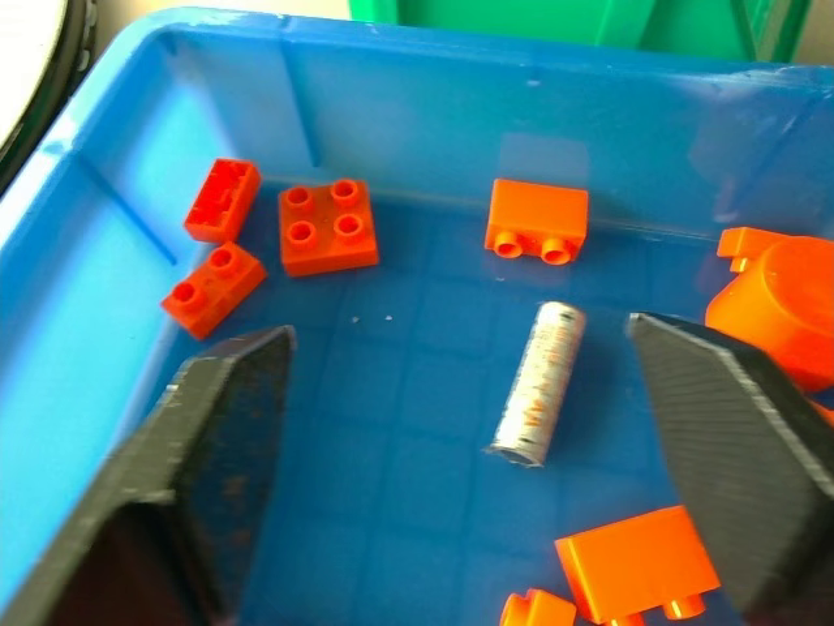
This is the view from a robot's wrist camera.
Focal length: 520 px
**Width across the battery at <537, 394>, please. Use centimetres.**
Best guess: 1.5 centimetres.

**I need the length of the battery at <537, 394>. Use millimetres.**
That's around 50 millimetres.

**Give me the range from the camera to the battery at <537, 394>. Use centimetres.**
Depth: 14.6 centimetres.

